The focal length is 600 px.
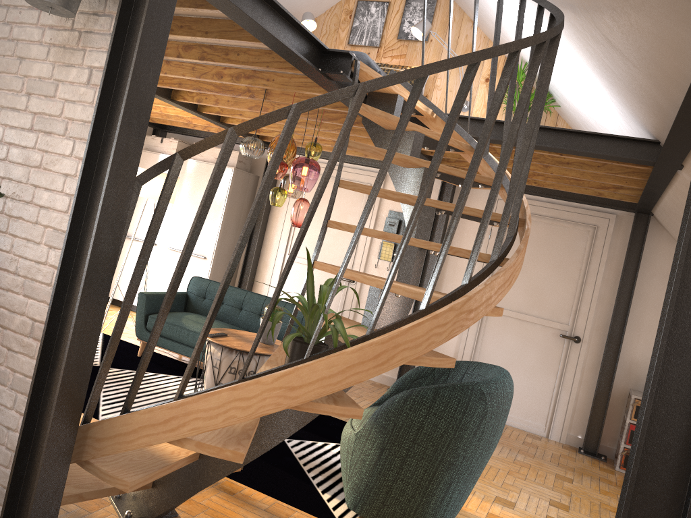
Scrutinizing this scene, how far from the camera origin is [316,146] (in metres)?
4.50

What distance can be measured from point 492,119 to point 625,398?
4.35m

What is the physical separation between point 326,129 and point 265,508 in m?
3.22

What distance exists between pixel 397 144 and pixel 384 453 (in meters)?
1.74

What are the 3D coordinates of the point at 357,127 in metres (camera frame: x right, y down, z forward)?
(0.11, -0.92, 5.19)

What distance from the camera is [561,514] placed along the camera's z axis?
13.2ft

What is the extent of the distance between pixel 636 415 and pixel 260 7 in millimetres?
4743

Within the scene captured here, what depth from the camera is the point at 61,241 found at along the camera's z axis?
2.28 m

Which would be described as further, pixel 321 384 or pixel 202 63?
pixel 202 63

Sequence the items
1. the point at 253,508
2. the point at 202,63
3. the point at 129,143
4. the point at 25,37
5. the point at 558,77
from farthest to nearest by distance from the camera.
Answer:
the point at 558,77 > the point at 202,63 > the point at 253,508 > the point at 25,37 > the point at 129,143

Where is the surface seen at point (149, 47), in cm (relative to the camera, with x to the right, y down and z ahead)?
(-70, -67, 214)

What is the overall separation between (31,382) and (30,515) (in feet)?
1.49

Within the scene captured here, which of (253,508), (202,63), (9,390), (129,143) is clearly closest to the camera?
(129,143)

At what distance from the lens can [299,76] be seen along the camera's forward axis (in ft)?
13.1

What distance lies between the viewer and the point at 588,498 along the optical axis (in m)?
4.44

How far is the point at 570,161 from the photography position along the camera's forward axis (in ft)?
14.7

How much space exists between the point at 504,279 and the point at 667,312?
1213 millimetres

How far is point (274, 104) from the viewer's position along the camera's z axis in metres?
5.08

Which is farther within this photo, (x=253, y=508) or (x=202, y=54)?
(x=202, y=54)

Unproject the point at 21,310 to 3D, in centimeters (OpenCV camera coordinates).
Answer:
(-126, 30, 233)

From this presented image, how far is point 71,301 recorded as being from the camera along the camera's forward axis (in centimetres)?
218

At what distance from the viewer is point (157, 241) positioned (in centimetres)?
732

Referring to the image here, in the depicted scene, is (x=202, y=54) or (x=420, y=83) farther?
(x=202, y=54)
